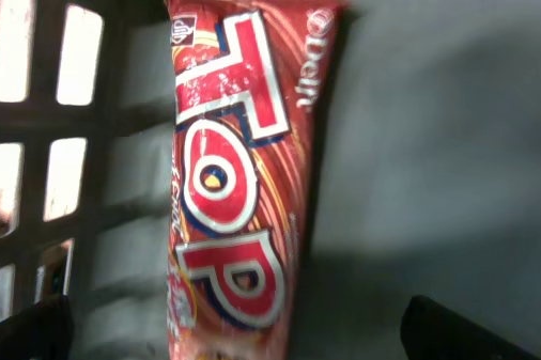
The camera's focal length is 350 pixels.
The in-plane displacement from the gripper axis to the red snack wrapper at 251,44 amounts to 1 centimeter to the right and 7 centimeters up.
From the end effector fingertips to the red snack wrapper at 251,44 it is 7 centimeters.
